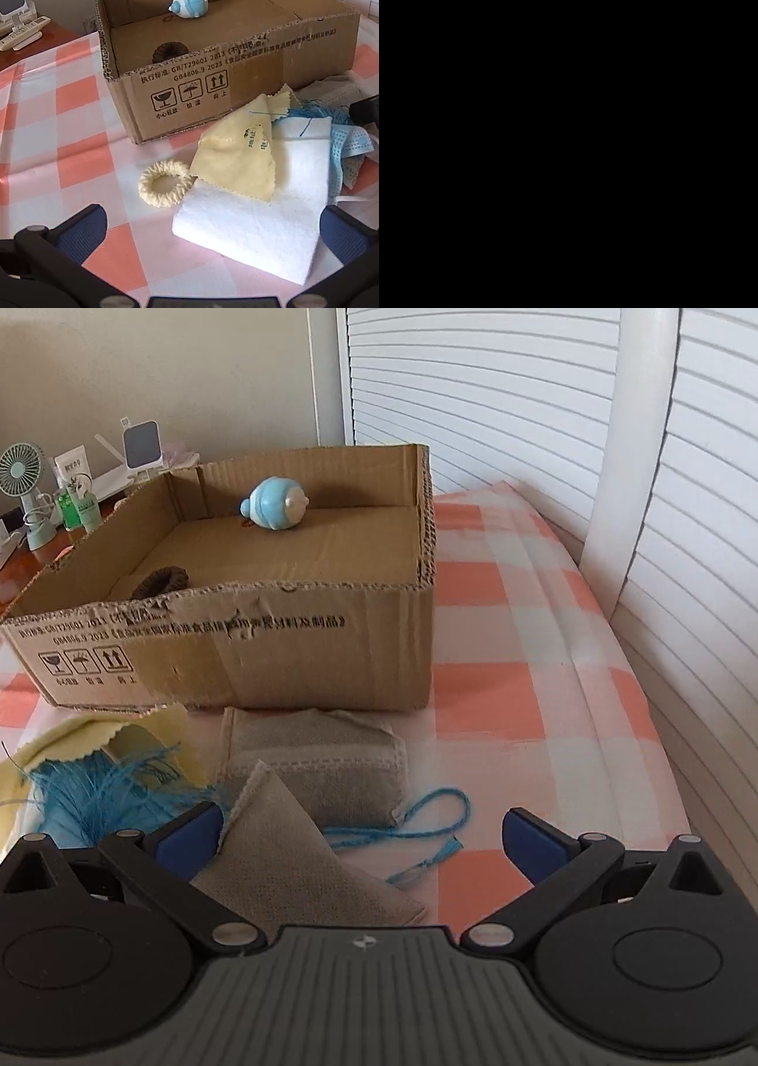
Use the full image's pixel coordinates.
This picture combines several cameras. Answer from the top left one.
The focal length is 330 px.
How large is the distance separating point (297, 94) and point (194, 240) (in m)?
0.169

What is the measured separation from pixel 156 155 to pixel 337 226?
7.80 inches

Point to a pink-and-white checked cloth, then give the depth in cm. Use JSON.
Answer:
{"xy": [49, 143], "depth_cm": 31.7}

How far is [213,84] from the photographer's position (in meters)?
0.273

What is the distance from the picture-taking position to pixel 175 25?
0.421 metres

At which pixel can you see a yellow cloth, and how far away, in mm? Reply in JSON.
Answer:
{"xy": [243, 156], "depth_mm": 214}

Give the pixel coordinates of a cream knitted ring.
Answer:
[164, 185]

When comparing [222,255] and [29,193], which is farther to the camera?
[29,193]

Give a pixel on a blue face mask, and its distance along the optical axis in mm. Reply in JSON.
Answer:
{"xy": [348, 147], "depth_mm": 185}

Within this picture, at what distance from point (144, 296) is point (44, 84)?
1.015ft

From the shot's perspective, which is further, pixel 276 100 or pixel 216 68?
pixel 216 68

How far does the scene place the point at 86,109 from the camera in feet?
1.141

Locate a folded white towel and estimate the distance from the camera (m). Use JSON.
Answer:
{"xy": [260, 222], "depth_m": 0.194}

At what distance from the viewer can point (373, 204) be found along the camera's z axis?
8.69 inches

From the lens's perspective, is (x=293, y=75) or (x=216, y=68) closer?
(x=216, y=68)

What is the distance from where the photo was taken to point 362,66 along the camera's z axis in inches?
12.86

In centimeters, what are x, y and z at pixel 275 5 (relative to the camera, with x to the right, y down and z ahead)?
(12.0, -21.2, 42.3)

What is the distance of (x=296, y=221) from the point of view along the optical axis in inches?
7.27

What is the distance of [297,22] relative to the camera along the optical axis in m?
0.254

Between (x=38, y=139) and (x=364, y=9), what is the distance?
0.504m

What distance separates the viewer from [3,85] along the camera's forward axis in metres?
0.412

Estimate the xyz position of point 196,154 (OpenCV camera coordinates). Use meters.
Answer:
(0.005, 0.000, 0.243)
